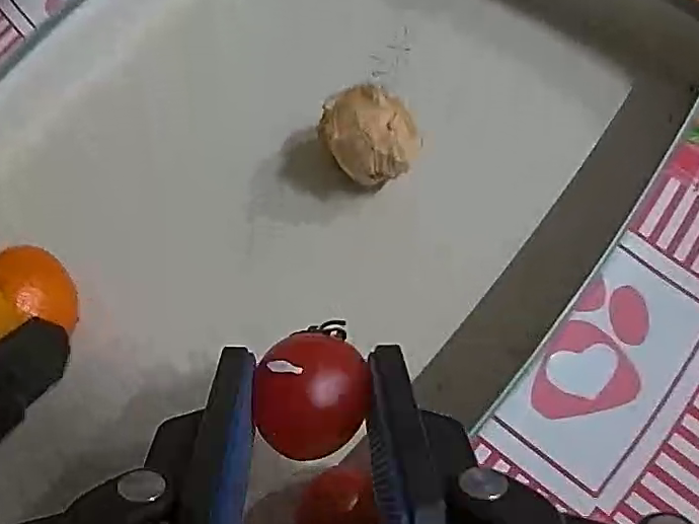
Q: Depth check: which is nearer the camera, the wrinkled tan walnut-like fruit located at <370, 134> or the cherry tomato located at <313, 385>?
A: cherry tomato
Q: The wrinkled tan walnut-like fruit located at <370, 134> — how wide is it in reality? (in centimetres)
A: 2.5
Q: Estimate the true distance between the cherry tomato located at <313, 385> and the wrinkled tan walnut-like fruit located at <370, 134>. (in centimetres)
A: 8.1
